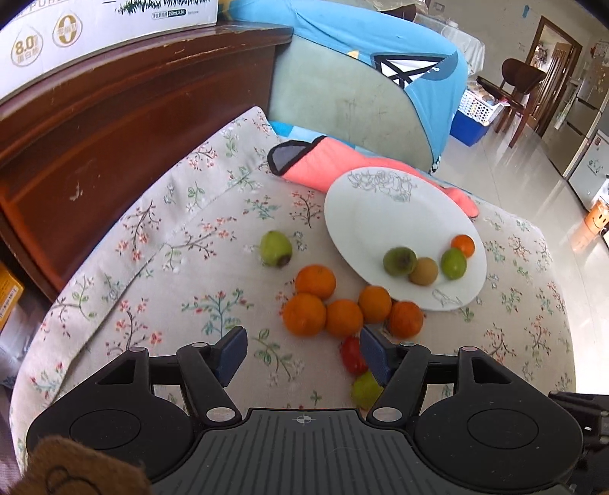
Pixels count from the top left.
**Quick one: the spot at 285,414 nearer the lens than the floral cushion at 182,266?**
Yep.

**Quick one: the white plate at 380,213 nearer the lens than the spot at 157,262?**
Nope.

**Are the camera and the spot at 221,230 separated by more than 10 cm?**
Yep.

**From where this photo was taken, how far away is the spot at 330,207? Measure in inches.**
About 11.5 in.

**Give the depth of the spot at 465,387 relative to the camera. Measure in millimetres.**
About 64 mm.

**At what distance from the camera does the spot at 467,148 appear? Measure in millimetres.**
About 1477 mm.

